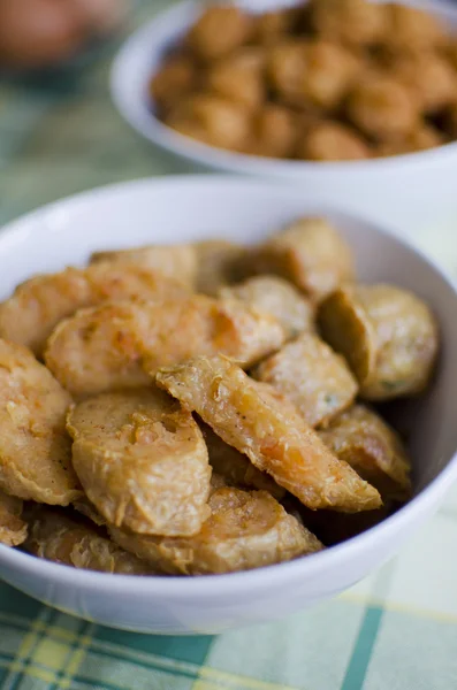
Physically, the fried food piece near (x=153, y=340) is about 2.4 inches in length.
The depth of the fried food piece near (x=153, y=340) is 13.1 inches.
